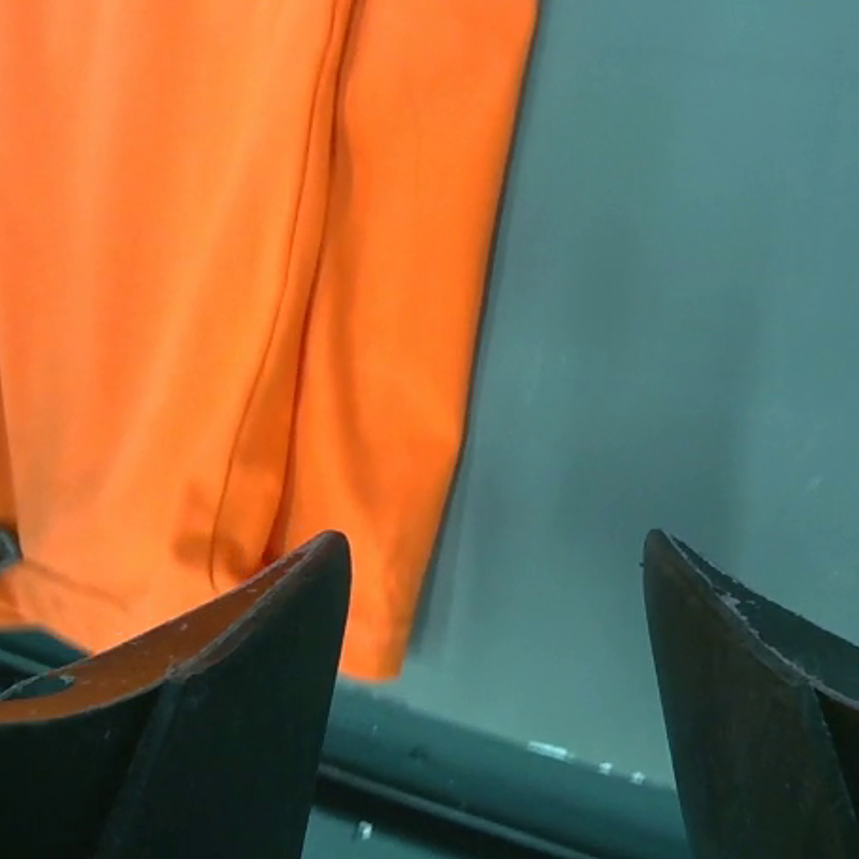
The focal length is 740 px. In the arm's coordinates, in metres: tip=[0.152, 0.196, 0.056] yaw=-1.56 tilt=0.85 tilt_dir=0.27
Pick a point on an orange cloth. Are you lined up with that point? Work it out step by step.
Orange cloth: at (223, 194)
Where the gripper would land if lowered straight down: (549, 510)
Offset right in the image ≈ -0.085 m
Offset up in the image ≈ 0.083 m
Image right, in the arm's axes = (cos(yaw), sin(yaw)) = (cos(-1.56), sin(-1.56)) = (0.011, -1.000)
Image up, in the arm's axes = (-sin(yaw), cos(yaw)) = (1.000, 0.011)
Move = offset right * image right + offset up * image up = -0.085 * (0.011, -1.000) + 0.083 * (1.000, 0.011) = (0.082, 0.086) m
New position = tip + move = (0.152, 0.196) + (0.082, 0.086) = (0.234, 0.282) m
Length of the move = sqrt(0.082^2 + 0.086^2) = 0.119 m
Lined up (within 0.02 m)? 0.119 >= 0.02, so no
